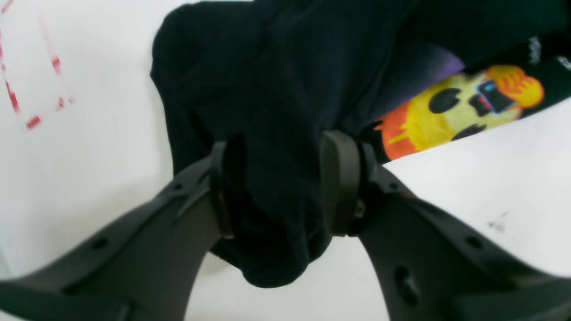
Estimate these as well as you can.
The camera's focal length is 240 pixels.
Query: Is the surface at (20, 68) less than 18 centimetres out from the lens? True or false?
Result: false
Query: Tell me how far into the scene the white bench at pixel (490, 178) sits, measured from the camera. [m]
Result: approx. 0.189 metres
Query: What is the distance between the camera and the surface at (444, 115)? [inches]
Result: approx. 6.6 inches
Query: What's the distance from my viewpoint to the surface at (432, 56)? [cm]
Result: approx. 16.2 centimetres
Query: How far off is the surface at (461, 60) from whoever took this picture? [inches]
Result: approx. 6.3 inches
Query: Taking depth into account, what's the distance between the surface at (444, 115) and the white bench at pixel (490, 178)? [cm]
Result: approx. 7.1 centimetres
